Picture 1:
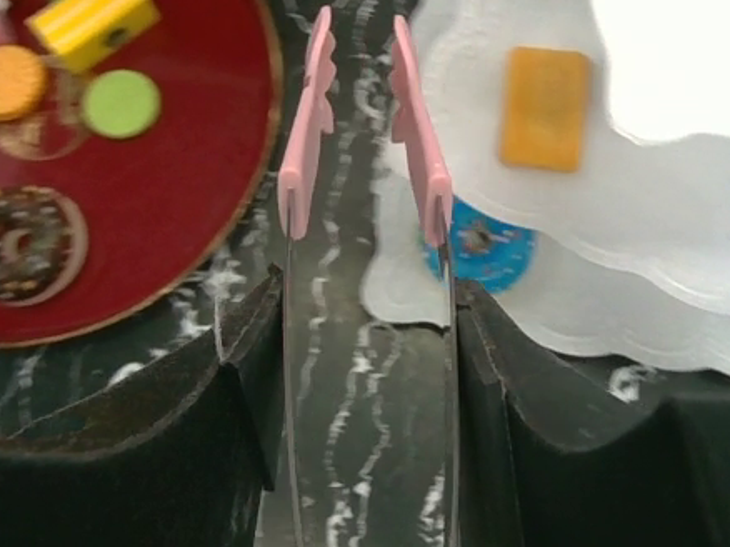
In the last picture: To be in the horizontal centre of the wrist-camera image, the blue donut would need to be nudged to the left.
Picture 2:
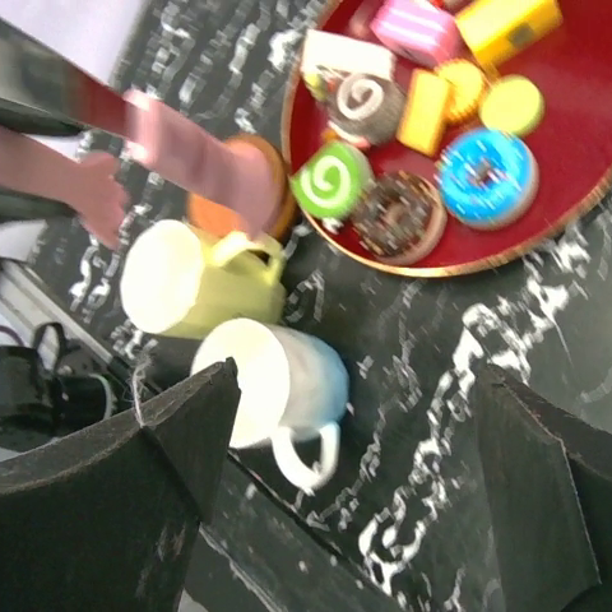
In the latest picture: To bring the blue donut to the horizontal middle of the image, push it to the left.
